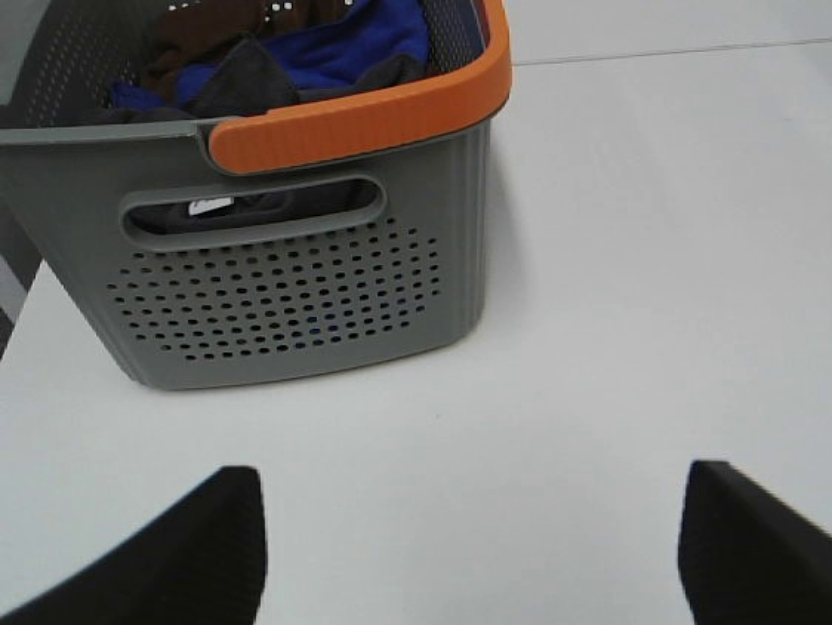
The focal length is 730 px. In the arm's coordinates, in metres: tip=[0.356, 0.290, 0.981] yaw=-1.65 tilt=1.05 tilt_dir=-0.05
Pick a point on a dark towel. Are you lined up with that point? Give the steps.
Dark towel: at (249, 77)
Spot straight below the gripper: below the picture
Gap right in the picture ≈ -0.146 m
Gap up in the picture ≈ 0.371 m
Picture right, in the arm's axes = (cos(yaw), sin(yaw)) = (cos(-1.65), sin(-1.65)) = (-0.079, -0.997)
Picture up, in the arm's axes = (-sin(yaw), cos(yaw)) = (0.997, -0.079)
Move = gap right × picture right + gap up × picture up = -0.146 × (-0.079, -0.997) + 0.371 × (0.997, -0.079) = (0.381, 0.116) m
Goal = tip + move = (0.356, 0.290) + (0.381, 0.116) = (0.737, 0.406) m
Length of the move = √(0.381² + 0.116²) = 0.398 m
Lined up (within 0.02 m)? 0.398 ≥ 0.02, so no
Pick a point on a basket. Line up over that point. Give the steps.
Basket: at (298, 296)
Spot straight below the gripper: below the picture
Gap right in the picture ≈ -0.097 m
Gap up in the picture ≈ 0.210 m
Picture right, in the arm's axes = (cos(yaw), sin(yaw)) = (cos(-1.65), sin(-1.65)) = (-0.079, -0.997)
Picture up, in the arm's axes = (-sin(yaw), cos(yaw)) = (0.997, -0.079)
Move = gap right × picture right + gap up × picture up = -0.097 × (-0.079, -0.997) + 0.210 × (0.997, -0.079) = (0.217, 0.080) m
Goal = tip + move = (0.356, 0.290) + (0.217, 0.080) = (0.573, 0.370) m
Length of the move = √(0.217² + 0.080²) = 0.231 m
Lined up to begin with (within 0.02 m)? 0.231 ≥ 0.02, so no
